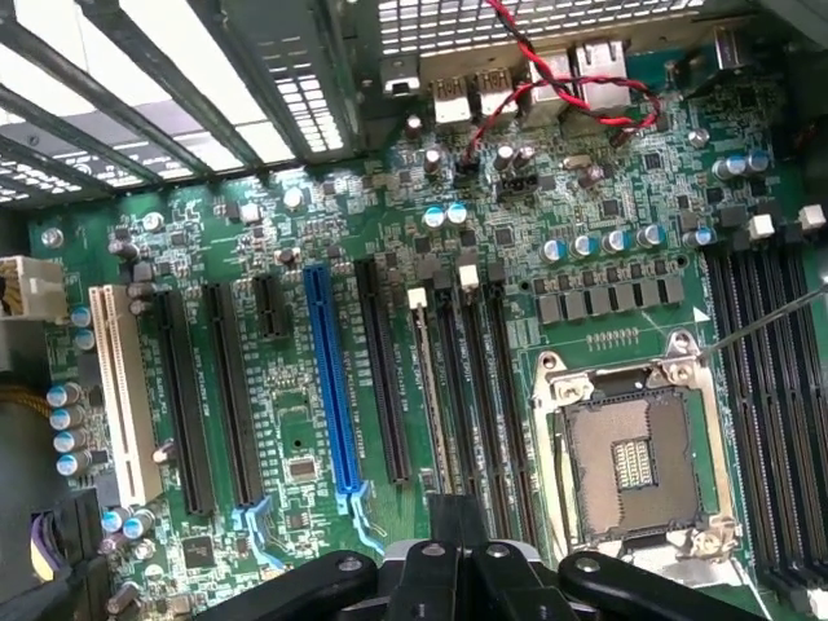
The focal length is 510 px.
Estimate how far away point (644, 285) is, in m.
0.204
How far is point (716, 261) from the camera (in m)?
0.206
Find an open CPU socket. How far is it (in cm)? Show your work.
Pixel: (633, 465)
Endpoints: (541, 481), (723, 452)
Size in the image = √((723 − 541)² + (481 − 452)²) = 184 px
True size ≈ 7.7 cm
Distance from the camera = focal length × true size ÷ size in the image = 510 × 7.7 ÷ 184 = 21.3 cm
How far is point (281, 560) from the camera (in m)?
0.200
